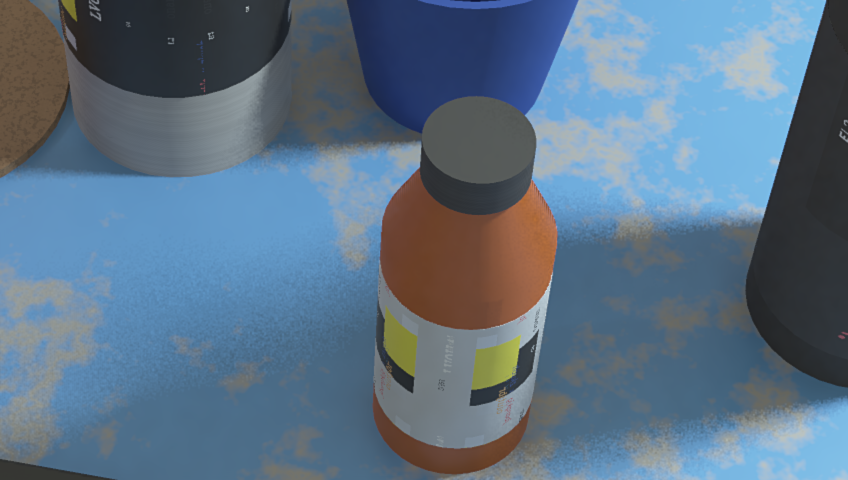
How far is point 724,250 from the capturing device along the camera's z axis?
67.0cm

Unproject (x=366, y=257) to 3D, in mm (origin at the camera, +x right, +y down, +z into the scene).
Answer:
(-19, 6, 661)

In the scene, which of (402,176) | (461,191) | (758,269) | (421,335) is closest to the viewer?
(461,191)

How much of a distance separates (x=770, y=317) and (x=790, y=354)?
13 mm

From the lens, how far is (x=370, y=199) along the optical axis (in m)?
0.676

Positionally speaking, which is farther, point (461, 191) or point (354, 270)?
point (354, 270)

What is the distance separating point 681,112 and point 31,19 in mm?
232

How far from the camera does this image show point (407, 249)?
543mm

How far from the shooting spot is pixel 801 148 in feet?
1.925

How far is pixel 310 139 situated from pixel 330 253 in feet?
0.163

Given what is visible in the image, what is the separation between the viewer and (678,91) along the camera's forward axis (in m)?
0.712

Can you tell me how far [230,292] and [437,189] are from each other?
14.4cm

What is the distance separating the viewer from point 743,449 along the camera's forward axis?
622 millimetres

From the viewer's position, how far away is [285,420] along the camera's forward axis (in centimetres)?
62.1

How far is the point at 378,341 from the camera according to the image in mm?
588

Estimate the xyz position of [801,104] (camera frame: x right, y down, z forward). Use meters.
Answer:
(0.109, -0.039, 0.585)

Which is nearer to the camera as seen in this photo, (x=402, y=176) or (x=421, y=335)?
(x=421, y=335)
